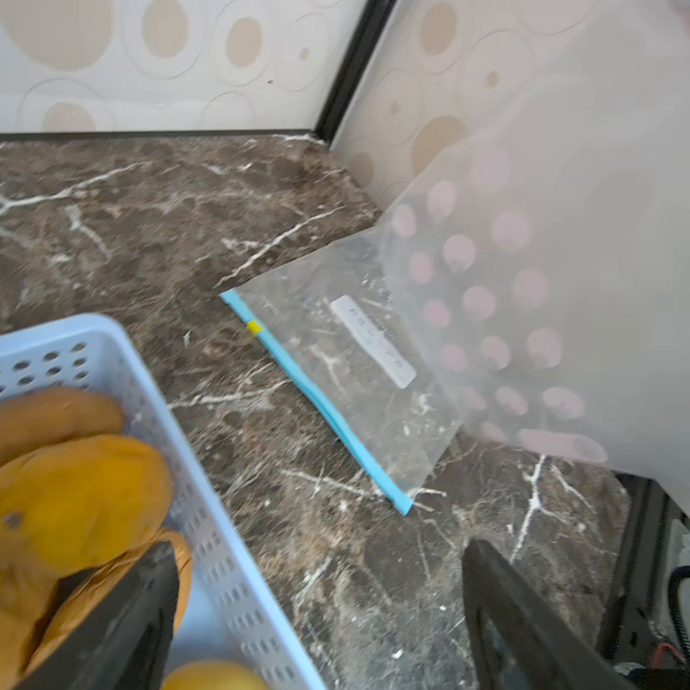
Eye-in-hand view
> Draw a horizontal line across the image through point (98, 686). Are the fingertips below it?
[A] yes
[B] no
[B] no
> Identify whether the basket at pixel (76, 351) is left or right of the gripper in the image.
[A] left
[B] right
[A] left
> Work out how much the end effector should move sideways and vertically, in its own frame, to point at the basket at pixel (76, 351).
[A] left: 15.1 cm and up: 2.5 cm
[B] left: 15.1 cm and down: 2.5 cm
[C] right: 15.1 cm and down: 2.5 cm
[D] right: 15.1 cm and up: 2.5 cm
[B] left: 15.1 cm and down: 2.5 cm
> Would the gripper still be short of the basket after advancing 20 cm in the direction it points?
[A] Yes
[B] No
[B] No
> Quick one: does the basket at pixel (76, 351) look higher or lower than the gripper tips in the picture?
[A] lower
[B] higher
[B] higher
